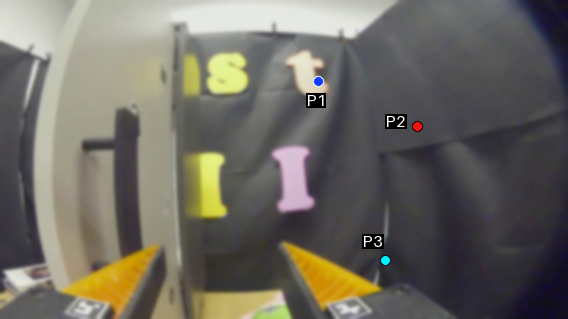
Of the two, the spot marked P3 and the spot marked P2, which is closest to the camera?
the spot marked P2
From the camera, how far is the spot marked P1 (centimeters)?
108 centimeters
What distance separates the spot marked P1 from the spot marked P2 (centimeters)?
52 centimeters
